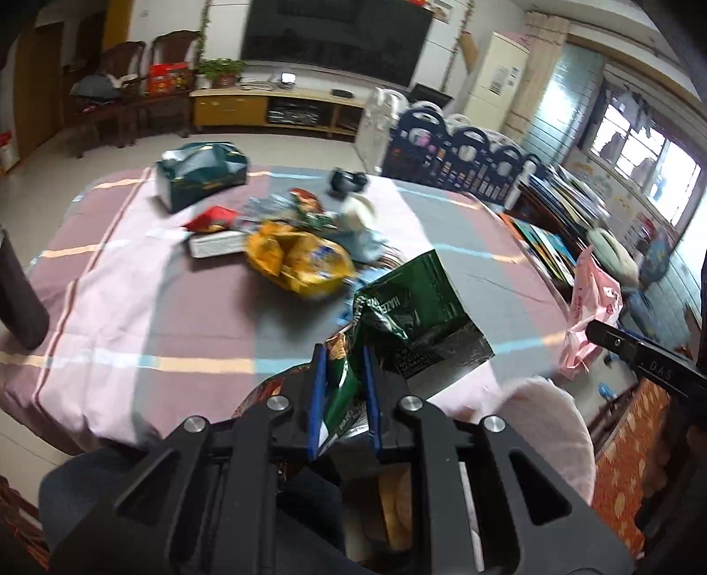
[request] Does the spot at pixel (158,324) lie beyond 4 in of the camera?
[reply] Yes.
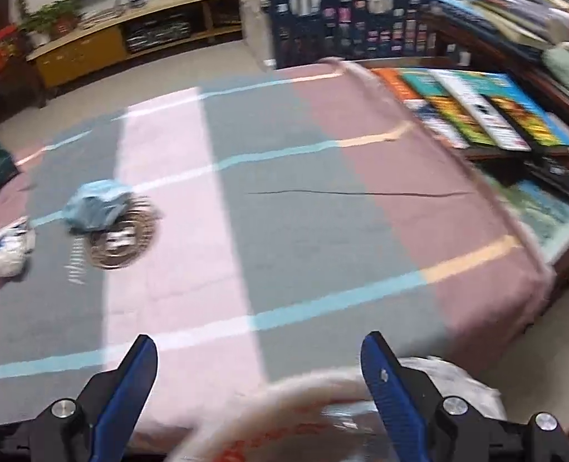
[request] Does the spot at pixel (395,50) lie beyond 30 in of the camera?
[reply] Yes.
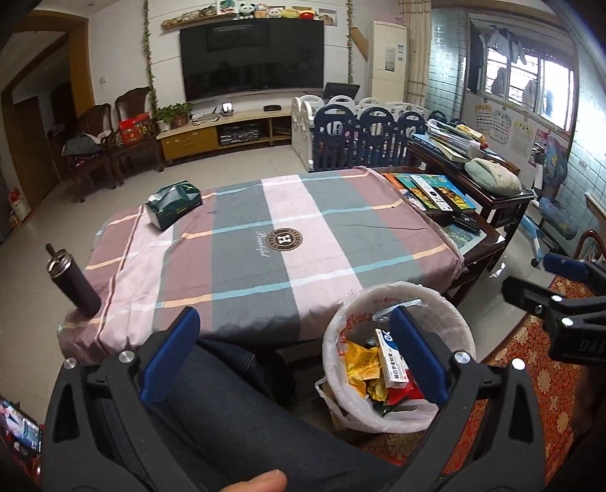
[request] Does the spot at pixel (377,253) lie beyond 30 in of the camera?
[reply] No.
